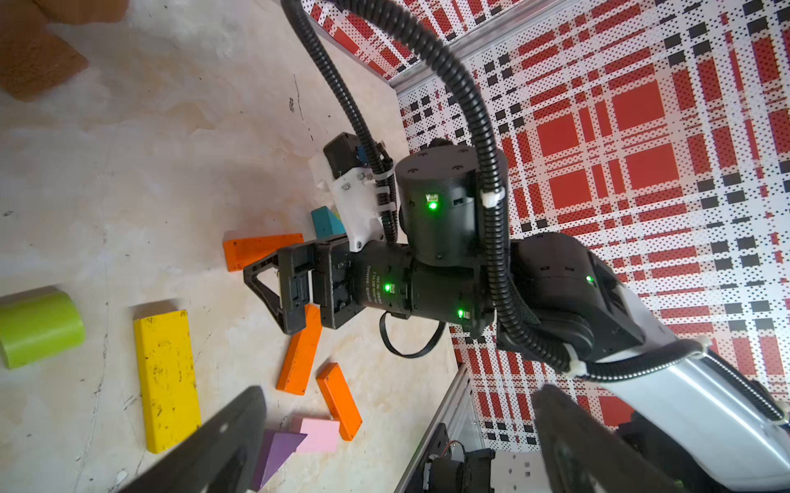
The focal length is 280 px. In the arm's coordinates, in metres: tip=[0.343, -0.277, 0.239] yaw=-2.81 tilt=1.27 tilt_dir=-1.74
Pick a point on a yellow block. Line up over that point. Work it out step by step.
Yellow block: at (171, 409)
Going straight down, the gripper lands at: (145, 407)
Offset right in the image ≈ 0.014 m
Offset up in the image ≈ -0.002 m
Image right, in the arm's axes = (cos(yaw), sin(yaw)) = (cos(-2.81), sin(-2.81)) = (-0.946, -0.326)
Image up, in the arm's axes = (-sin(yaw), cos(yaw)) = (0.326, -0.946)
Move = offset right × image right + offset up × image up = 0.014 × (-0.946, -0.326) + (-0.002) × (0.326, -0.946) = (-0.014, -0.003) m
Goal = tip + move = (0.343, -0.277) + (-0.014, -0.003) = (0.329, -0.280) m
Distance to move = √((-0.014)² + (-0.003)²) = 0.014 m
Already lined up (within 0.02 m)? 0.014 < 0.02, so yes
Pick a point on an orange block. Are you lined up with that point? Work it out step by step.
Orange block: at (333, 385)
Going straight down, the gripper lands at: (145, 407)
Offset right in the image ≈ 0.180 m
Offset up in the image ≈ 0.024 m
Image right, in the arm's axes = (cos(yaw), sin(yaw)) = (cos(-2.81), sin(-2.81)) = (-0.946, -0.326)
Image up, in the arm's axes = (-sin(yaw), cos(yaw)) = (0.326, -0.946)
Move = offset right × image right + offset up × image up = 0.180 × (-0.946, -0.326) + 0.024 × (0.326, -0.946) = (-0.162, -0.081) m
Goal = tip + move = (0.343, -0.277) + (-0.162, -0.081) = (0.181, -0.358) m
Distance to move = √((-0.162)² + (-0.081)²) = 0.181 m
Lined up (within 0.02 m)? 0.181 ≥ 0.02, so no
